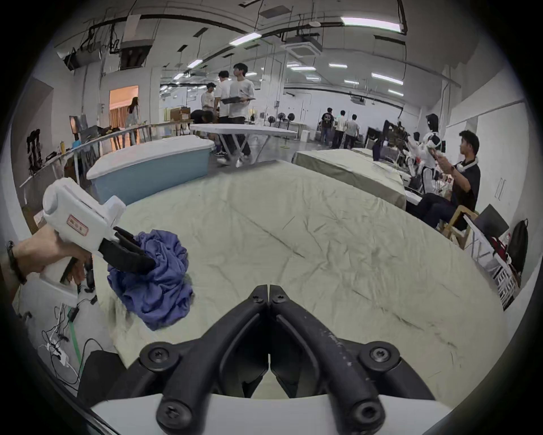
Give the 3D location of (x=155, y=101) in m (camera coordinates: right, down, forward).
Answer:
(-4.082, -4.090, 3.623)

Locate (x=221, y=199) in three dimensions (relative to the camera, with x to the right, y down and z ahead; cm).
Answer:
(-18.4, -6.8, 56.1)

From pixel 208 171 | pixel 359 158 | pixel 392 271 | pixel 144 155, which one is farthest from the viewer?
pixel 359 158

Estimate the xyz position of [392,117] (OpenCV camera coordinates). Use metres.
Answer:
(5.506, -4.598, 4.970)

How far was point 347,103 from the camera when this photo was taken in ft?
19.407

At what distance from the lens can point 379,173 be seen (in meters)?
1.444

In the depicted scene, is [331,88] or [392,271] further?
[331,88]

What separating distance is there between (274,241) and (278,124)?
7362 millimetres

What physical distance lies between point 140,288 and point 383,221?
828 millimetres

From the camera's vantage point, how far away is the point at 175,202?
512 millimetres

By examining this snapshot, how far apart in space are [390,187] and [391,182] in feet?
0.795

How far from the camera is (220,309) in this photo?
10.19 inches

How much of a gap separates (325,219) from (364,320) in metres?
0.352

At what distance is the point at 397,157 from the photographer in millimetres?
3721

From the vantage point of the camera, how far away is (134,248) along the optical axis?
21.0 centimetres

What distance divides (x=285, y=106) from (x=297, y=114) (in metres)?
0.757

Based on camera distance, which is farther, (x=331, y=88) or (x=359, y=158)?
(x=331, y=88)

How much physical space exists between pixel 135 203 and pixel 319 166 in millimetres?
1420

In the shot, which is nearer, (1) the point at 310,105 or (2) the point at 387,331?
(2) the point at 387,331

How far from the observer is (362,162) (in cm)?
175.5

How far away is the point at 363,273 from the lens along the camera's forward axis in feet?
1.187

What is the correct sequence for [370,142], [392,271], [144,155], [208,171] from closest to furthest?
1. [392,271]
2. [144,155]
3. [208,171]
4. [370,142]

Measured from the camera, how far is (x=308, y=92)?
593.9 cm
